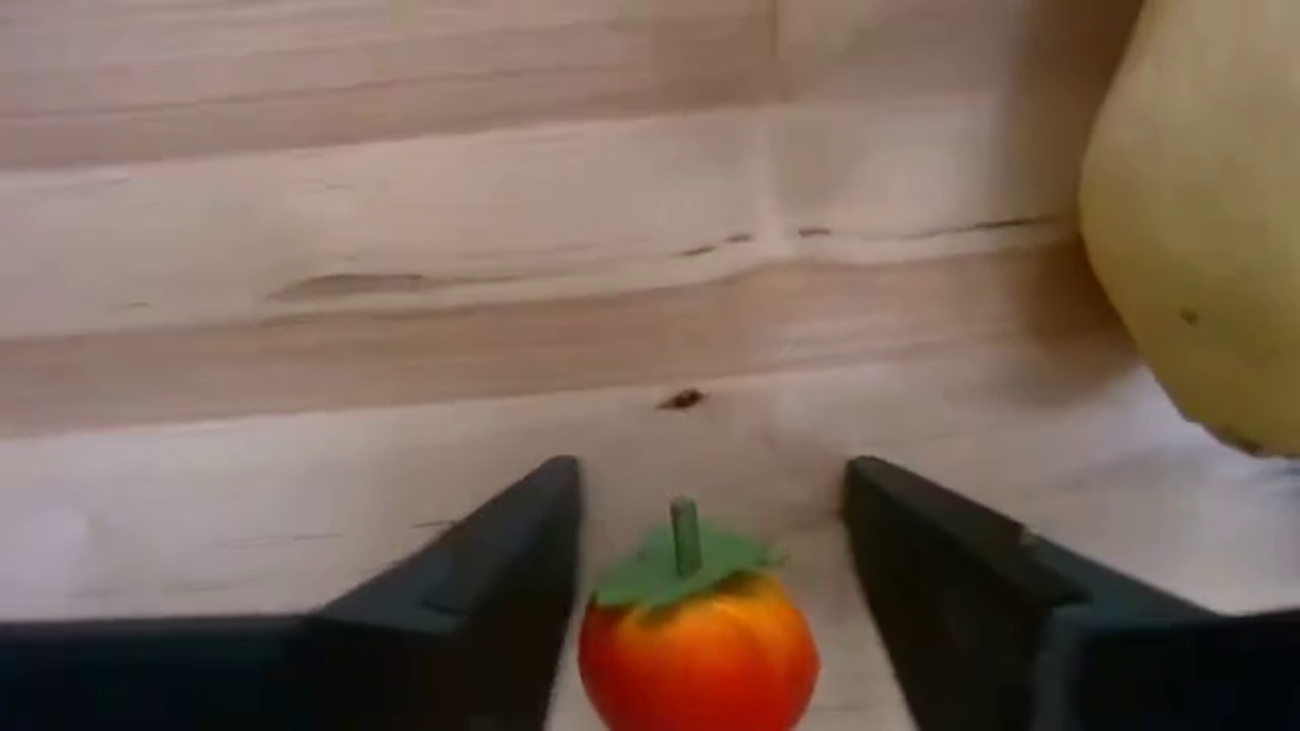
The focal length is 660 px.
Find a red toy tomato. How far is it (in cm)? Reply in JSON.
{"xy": [697, 650], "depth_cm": 8.5}
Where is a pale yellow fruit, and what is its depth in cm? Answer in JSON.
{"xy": [1189, 204], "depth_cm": 7.6}
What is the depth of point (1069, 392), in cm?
11.1
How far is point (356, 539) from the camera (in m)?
0.111
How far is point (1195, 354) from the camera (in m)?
0.081
